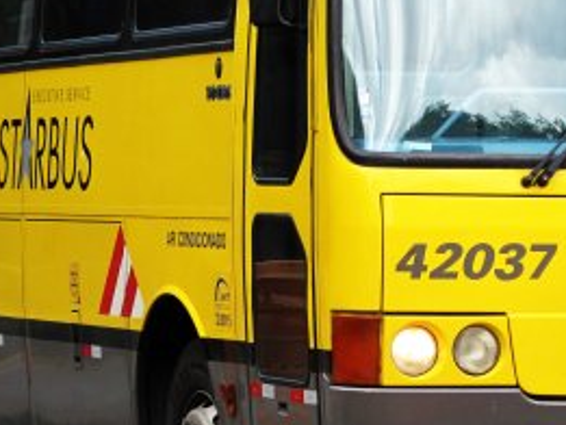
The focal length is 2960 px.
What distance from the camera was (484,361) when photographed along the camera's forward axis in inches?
403

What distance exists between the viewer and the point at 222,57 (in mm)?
11450

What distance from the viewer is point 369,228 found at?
33.5 ft

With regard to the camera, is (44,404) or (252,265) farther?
(44,404)

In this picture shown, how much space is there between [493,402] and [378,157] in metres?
0.93

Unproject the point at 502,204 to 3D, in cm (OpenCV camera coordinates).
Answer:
(76, -3, 1028)

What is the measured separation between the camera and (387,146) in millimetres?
10289

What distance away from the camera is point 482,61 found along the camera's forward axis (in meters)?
10.4

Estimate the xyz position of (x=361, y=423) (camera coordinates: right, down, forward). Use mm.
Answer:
(267, 723, 10156)

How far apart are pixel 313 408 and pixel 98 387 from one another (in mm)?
2487

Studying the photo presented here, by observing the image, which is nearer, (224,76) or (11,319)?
(224,76)

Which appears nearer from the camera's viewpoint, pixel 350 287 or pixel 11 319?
pixel 350 287

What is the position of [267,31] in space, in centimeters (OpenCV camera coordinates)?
(-6, -67, 1101)

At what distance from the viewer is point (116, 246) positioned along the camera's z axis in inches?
492

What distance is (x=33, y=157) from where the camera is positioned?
1351 centimetres

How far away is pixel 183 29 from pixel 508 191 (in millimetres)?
2114

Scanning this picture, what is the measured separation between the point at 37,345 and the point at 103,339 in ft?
2.91

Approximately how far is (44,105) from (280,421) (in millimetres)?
3091

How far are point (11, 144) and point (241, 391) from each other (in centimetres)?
309

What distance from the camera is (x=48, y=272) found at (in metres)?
13.4

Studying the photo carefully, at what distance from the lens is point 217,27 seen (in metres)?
11.6
